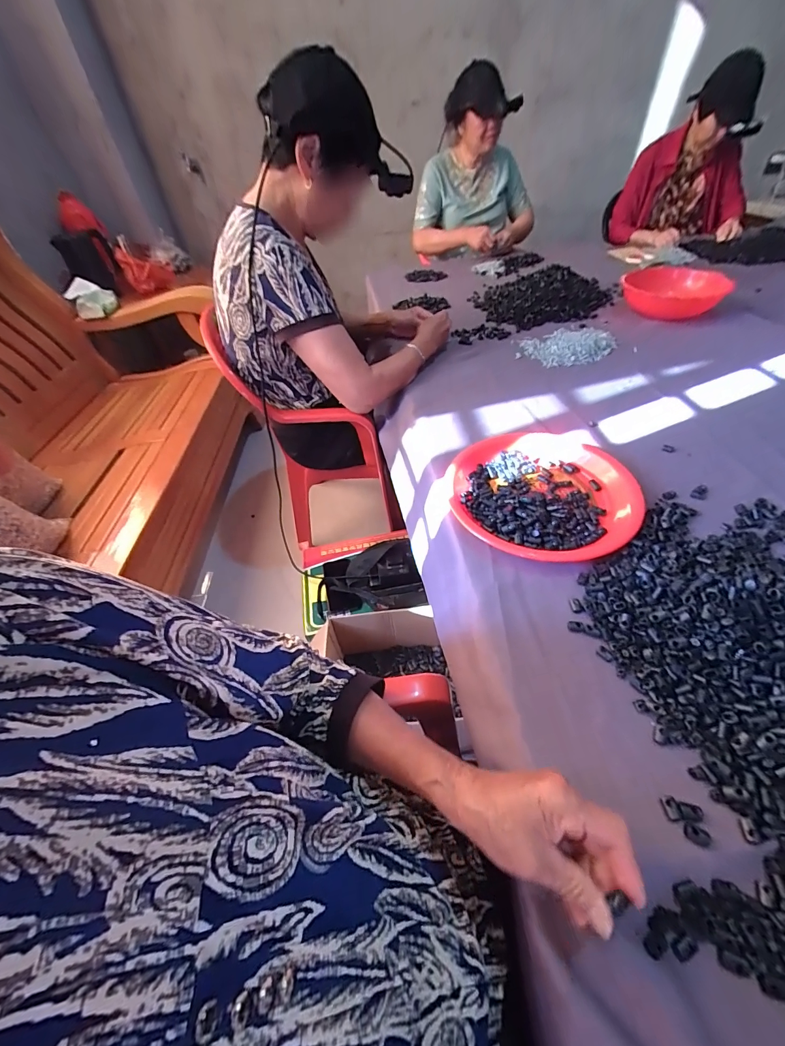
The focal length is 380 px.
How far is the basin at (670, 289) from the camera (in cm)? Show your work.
Endpoints: (621, 288), (734, 288)
Real span ~ 29.4 cm
Span in the image = 734 - 621 = 113 px
Depth = focal length * real span / span in the image = 380 * 29.4 / 113 = 98.9 cm
